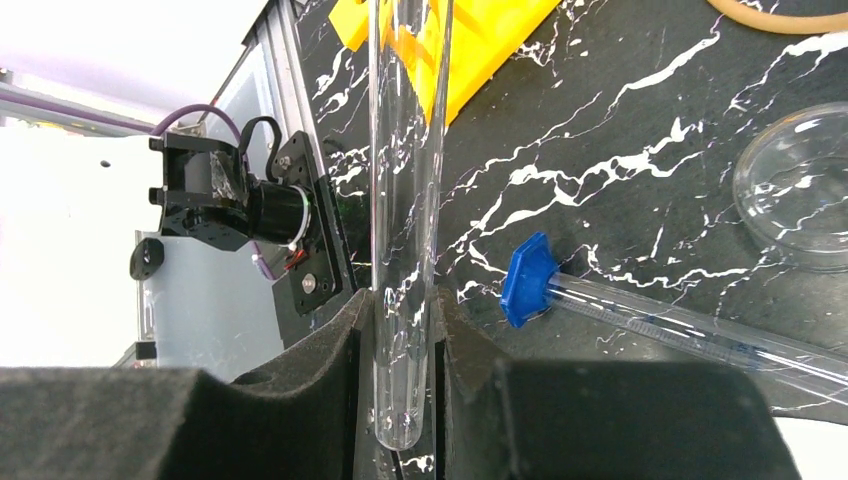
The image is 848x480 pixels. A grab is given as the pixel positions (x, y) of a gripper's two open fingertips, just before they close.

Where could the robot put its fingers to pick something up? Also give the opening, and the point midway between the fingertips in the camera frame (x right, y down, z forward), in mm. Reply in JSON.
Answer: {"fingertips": [[497, 279], [594, 286]], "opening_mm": 62, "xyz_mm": [69, 23, 256]}

